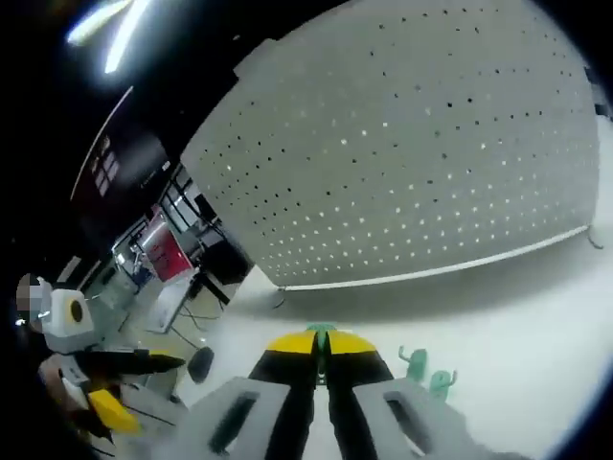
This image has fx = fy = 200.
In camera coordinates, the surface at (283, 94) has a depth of 192 mm.
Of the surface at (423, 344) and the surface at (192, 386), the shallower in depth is the surface at (423, 344).
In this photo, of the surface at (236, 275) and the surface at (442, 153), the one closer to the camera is the surface at (442, 153).
